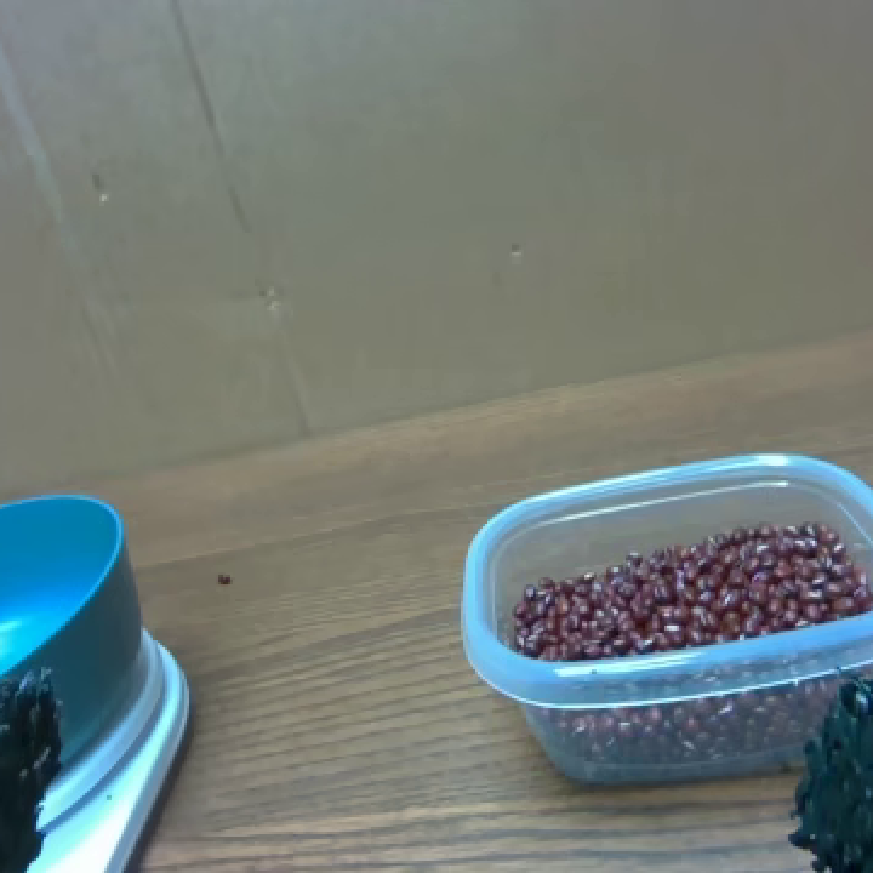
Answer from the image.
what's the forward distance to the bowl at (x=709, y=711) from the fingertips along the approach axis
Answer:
12.2 centimeters
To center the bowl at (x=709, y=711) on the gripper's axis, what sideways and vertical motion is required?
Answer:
right 8.6 centimeters, then down 11.6 centimeters
